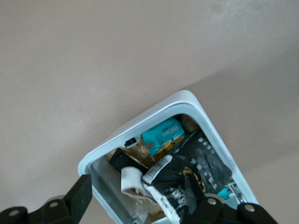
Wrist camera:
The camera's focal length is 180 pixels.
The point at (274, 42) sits 23.4 centimetres from the camera.
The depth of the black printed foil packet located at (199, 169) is 16.7 centimetres.
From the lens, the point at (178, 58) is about 25.9 centimetres away.
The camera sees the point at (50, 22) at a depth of 27.5 centimetres.
